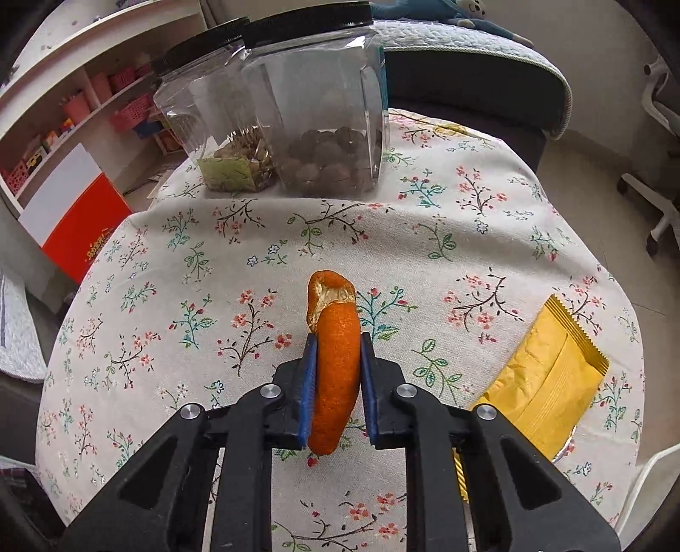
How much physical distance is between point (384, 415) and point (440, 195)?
18.3 cm

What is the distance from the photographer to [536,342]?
0.390 ft

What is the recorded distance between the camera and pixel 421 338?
143 millimetres

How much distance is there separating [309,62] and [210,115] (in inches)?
3.84

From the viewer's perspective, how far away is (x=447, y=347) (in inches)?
5.44

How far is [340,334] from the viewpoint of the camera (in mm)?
108

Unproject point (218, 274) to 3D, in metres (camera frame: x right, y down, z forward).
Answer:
(-0.094, -0.003, 0.187)

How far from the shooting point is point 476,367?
0.421 feet

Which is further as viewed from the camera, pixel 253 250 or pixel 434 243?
pixel 253 250

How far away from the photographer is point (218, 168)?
0.22 meters

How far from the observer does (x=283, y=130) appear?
0.565 ft

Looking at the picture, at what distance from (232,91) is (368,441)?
246 millimetres

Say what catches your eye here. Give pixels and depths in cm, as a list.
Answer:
- peel (334, 340): 10.7 cm
- yellow wrapper (548, 374): 10.2 cm
- bench (467, 78): 28.4 cm

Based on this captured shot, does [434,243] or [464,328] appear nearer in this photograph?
[464,328]

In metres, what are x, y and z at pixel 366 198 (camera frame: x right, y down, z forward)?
(0.021, -0.063, 0.203)

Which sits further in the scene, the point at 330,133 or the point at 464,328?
the point at 330,133

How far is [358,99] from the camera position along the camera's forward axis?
144mm

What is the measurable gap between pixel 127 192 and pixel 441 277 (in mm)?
1349
